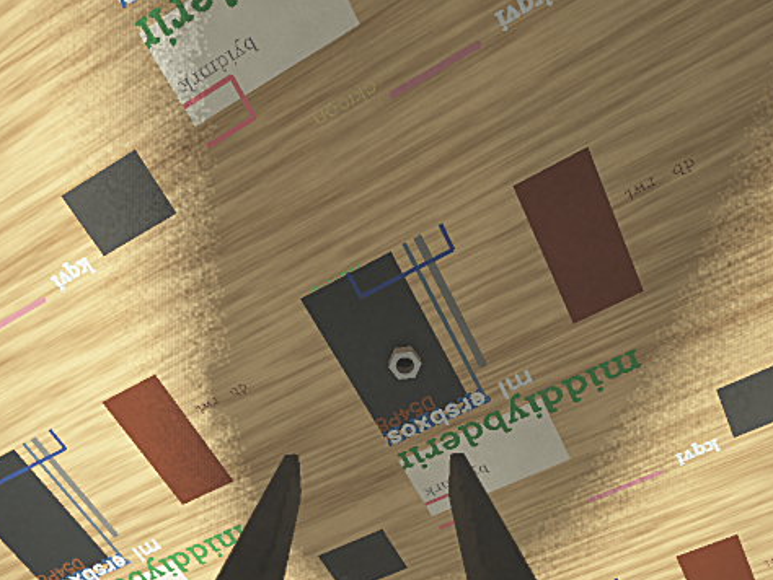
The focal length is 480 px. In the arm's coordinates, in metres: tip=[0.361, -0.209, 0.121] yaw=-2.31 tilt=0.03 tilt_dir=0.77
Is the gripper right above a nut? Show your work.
Nut: at (408, 370)
Where the gripper would land: (379, 328)
Error right in the image ≈ 0.013 m
Error up in the image ≈ -0.019 m
Image right, in the arm's axes = (cos(yaw), sin(yaw)) = (cos(-2.31), sin(-2.31)) = (-0.674, -0.739)
Image up, in the arm's axes = (-sin(yaw), cos(yaw)) = (0.739, -0.674)
Move = error right × image right + error up × image up = 0.013 × (-0.674, -0.739) + (-0.019) × (0.739, -0.674) = (-0.023, 0.003) m
New position = tip + move = (0.361, -0.209) + (-0.023, 0.003) = (0.338, -0.206) m
Length of the move = √((-0.023)² + 0.003²) = 0.023 m
Lined up (within 0.02 m)? 0.023 ≥ 0.02, so no
